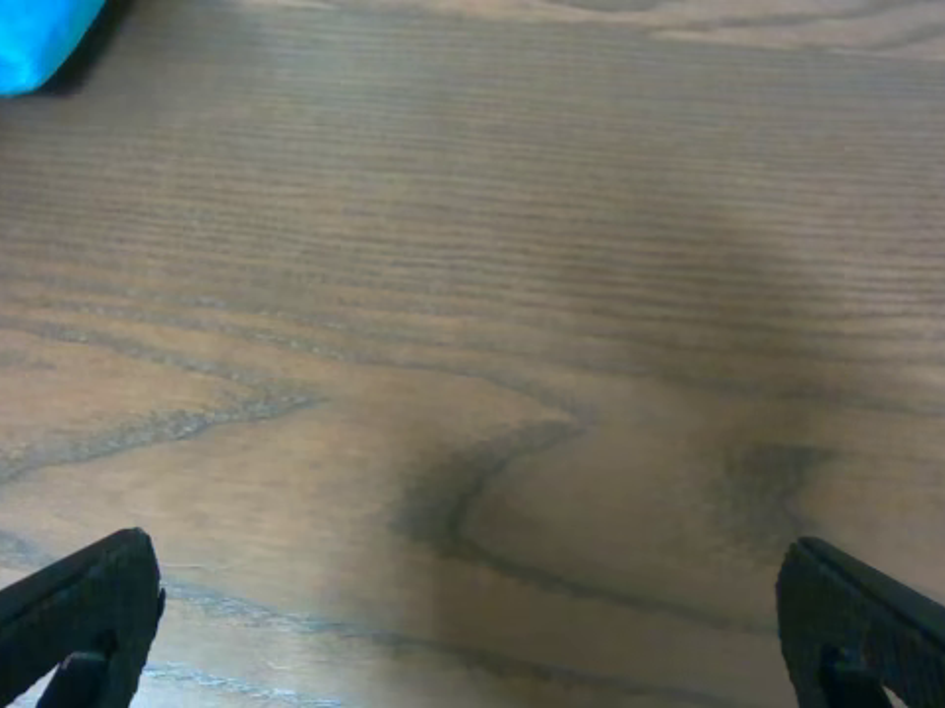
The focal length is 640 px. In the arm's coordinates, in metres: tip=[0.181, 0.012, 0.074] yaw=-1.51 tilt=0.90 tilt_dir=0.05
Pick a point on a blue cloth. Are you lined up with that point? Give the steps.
Blue cloth: at (0, 42)
Going straight down, the gripper lands at: (457, 627)
Error right in the picture ~ -0.162 m
Error up in the picture ~ 0.184 m
Picture right, in the arm's axes = (cos(yaw), sin(yaw)) = (cos(-1.51), sin(-1.51)) = (0.061, -0.998)
Picture up, in the arm's axes = (-sin(yaw), cos(yaw)) = (0.998, 0.061)
Move = error right * picture right + error up * picture up = -0.162 * (0.061, -0.998) + 0.184 * (0.998, 0.061) = (0.174, 0.173) m
Target = tip + move = (0.181, 0.012) + (0.174, 0.173) = (0.355, 0.185) m
Distance to move = sqrt(0.174**2 + 0.173**2) = 0.245 m
Lined up (within 0.02 m)? 0.245 >= 0.02, so no
